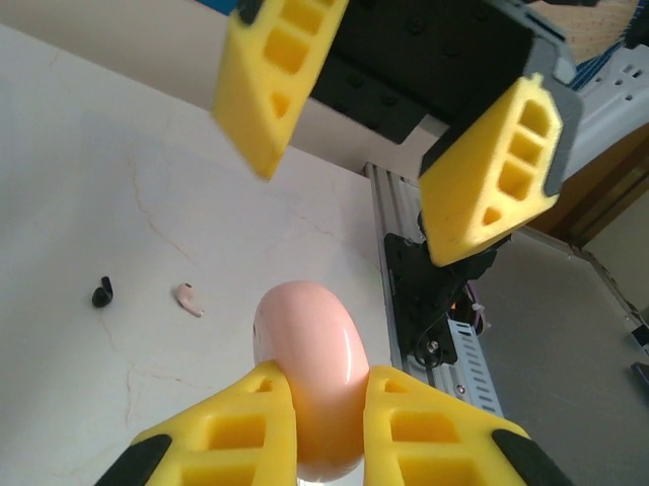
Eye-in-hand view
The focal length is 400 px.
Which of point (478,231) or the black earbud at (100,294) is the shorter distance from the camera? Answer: Going with point (478,231).
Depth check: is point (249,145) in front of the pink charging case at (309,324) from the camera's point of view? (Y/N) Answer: N
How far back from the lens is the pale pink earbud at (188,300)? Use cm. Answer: 34.9 centimeters.
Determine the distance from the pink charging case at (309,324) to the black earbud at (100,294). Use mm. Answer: I'd say 282 millimeters.
